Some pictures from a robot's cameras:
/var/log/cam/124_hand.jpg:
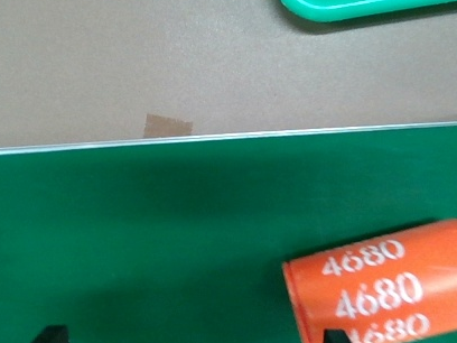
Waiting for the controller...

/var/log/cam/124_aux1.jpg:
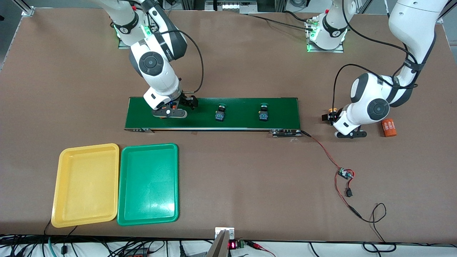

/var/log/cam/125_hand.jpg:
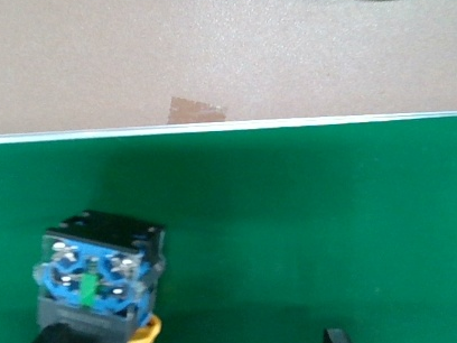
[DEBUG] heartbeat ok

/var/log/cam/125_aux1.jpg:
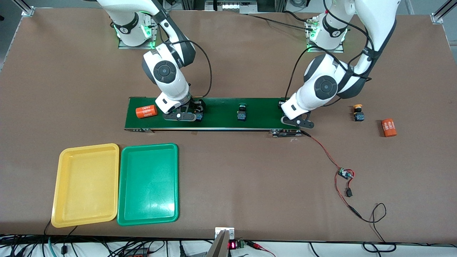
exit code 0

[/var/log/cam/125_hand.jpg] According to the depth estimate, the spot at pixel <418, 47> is 0.214 m from the camera.
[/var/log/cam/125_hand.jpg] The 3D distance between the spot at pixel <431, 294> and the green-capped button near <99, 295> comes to 0.121 m.
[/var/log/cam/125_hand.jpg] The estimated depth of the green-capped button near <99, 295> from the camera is 0.144 m.
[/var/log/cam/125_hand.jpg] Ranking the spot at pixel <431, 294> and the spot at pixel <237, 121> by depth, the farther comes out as the spot at pixel <237, 121>.
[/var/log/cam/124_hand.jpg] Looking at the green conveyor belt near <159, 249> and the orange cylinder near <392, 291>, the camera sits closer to the orange cylinder.
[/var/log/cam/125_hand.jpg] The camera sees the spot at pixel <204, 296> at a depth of 0.164 m.
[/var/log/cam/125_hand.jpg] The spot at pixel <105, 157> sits 0.157 m from the camera.
